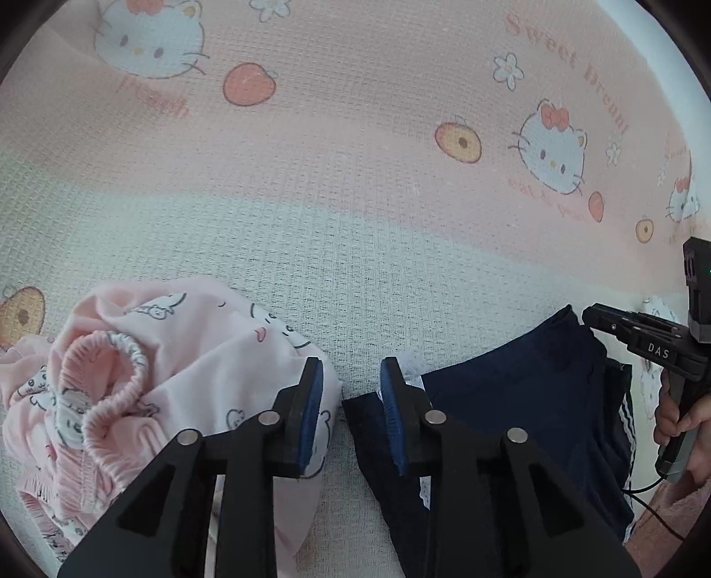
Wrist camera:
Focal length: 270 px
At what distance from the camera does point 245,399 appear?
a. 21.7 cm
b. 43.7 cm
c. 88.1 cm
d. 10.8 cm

d

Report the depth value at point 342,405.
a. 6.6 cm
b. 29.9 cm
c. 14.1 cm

c

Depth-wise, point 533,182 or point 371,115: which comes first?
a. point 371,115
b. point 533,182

a

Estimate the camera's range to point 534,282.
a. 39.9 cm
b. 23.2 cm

b

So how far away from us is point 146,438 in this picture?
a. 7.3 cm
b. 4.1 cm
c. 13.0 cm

a

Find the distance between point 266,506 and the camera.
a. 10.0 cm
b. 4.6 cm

b

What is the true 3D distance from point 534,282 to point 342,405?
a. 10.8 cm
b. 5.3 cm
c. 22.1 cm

c

